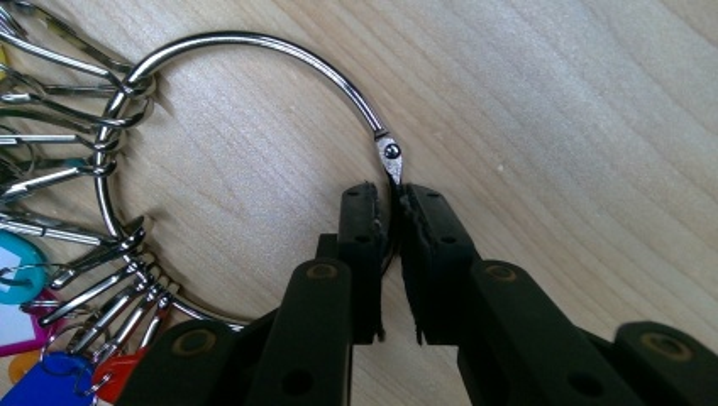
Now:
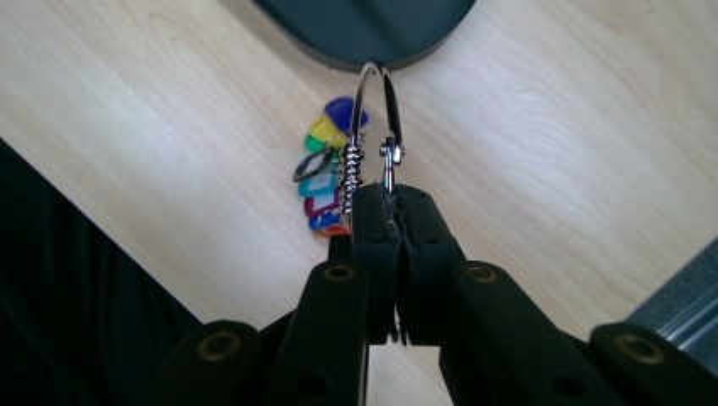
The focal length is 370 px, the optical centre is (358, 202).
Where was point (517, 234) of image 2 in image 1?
[700, 302]
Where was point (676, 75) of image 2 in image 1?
out of view
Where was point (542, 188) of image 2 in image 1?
out of view
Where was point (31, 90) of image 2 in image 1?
out of view
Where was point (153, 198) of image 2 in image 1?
out of view
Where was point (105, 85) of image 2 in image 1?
out of view
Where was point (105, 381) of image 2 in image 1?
out of view
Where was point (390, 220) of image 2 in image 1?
on the gripper
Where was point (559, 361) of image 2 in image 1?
on the gripper
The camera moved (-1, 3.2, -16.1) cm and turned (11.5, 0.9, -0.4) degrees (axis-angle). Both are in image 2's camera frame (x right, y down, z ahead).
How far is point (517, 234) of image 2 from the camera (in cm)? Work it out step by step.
Match in image 1: (700, 302)
Lens distortion: small
Without the rotation = (700, 302) rotated by (-11.5, -0.9, 0.4) degrees = (715, 388)
Shift in x = 715 − 517 = 198 px
Pixels from centre = 715 − 358 = 357 px
Depth = (focal length × move right − pixels from centre × move ahead) / shift = (370 × (-1) − 357 × (-16.1)) / 198 = (-370 − (-5747.7)) / 198 = 5377.7 / 198 = 27.2 cm
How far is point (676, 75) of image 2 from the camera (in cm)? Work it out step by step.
Match in image 1: out of view, so can't triangulate
Depth by eye ≈ 26.3 cm
